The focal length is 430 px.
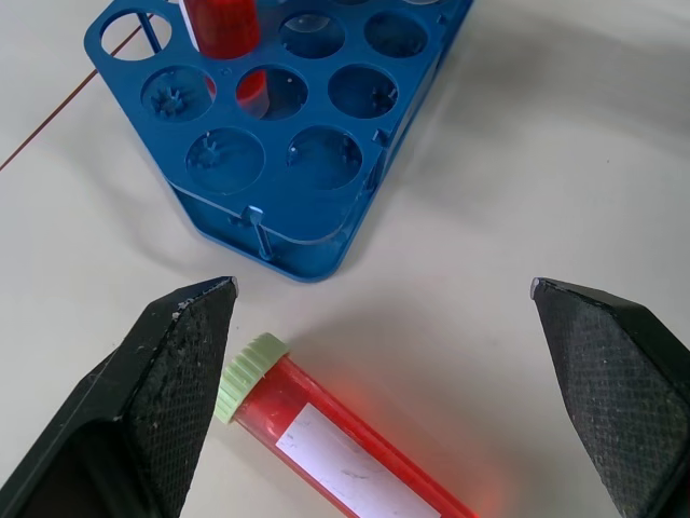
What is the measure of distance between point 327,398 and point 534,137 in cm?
16.4

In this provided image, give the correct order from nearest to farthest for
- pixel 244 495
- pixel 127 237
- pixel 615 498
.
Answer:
pixel 615 498, pixel 244 495, pixel 127 237

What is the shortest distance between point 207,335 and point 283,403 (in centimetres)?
6.7

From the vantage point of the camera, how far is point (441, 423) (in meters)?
0.164

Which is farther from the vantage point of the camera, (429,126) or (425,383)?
(429,126)

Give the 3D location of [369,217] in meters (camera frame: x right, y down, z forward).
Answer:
(0.011, -0.020, 0.194)

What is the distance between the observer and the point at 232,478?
0.509 feet

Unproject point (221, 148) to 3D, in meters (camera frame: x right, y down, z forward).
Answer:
(-0.049, -0.044, 0.168)

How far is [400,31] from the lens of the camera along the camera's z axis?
7.29 inches

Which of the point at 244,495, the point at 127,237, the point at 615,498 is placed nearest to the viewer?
the point at 615,498

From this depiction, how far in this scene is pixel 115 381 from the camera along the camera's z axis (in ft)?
0.198

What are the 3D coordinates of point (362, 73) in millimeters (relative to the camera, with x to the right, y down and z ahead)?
(7, -75, 171)

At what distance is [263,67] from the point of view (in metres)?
0.164

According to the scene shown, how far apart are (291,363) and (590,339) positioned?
3.98 inches

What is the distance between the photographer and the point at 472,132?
0.214 meters

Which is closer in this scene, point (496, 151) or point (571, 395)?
point (571, 395)

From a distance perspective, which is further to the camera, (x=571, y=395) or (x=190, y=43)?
(x=190, y=43)

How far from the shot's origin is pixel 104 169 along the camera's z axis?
0.194 metres

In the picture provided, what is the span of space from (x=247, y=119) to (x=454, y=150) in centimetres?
10.6

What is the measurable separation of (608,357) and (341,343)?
112 mm

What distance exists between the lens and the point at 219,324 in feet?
0.298

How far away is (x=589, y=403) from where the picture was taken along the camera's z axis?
80mm

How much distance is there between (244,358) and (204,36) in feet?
0.382
